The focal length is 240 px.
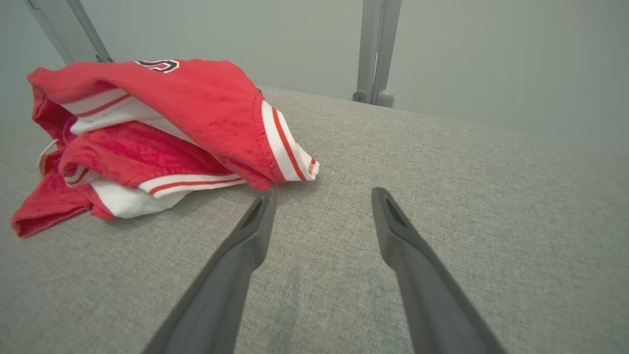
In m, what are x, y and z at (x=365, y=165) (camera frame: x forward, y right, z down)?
(0.214, 0.045, -0.009)

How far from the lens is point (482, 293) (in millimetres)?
138

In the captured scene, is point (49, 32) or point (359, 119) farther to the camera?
point (49, 32)

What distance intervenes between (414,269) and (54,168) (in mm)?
305

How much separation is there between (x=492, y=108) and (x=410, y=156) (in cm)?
43.3

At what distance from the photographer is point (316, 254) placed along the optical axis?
0.513ft

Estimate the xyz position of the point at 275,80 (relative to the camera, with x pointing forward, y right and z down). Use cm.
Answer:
(67.6, -10.9, -26.9)

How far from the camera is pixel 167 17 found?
2.216 ft

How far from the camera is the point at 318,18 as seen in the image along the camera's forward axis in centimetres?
52.5

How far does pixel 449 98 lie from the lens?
53.7cm

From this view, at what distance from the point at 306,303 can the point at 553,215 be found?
0.628ft

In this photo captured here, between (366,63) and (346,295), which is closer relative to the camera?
(346,295)

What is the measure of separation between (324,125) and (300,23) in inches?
16.01

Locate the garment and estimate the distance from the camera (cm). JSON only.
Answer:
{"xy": [157, 132], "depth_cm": 17.9}

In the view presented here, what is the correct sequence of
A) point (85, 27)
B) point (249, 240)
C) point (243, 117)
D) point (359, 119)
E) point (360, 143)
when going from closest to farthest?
point (249, 240), point (243, 117), point (360, 143), point (359, 119), point (85, 27)

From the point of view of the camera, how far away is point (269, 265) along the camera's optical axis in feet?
0.50

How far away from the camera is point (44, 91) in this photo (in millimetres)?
159

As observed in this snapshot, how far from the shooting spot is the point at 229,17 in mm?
604
